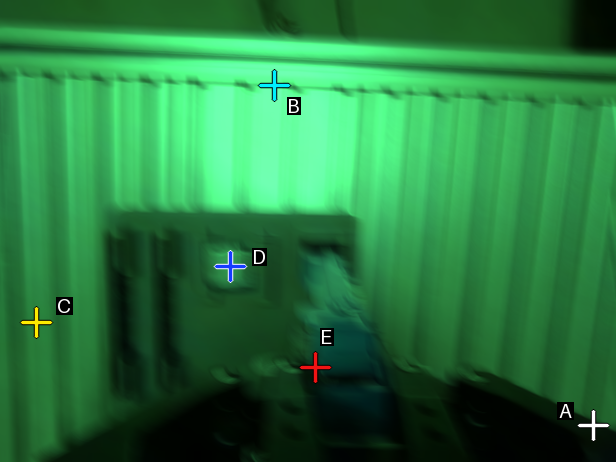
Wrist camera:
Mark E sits 13 centimetres from the camera.
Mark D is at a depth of 31 centimetres.
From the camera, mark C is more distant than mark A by 24 centimetres.
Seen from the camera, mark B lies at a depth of 31 centimetres.
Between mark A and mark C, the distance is 39 centimetres.
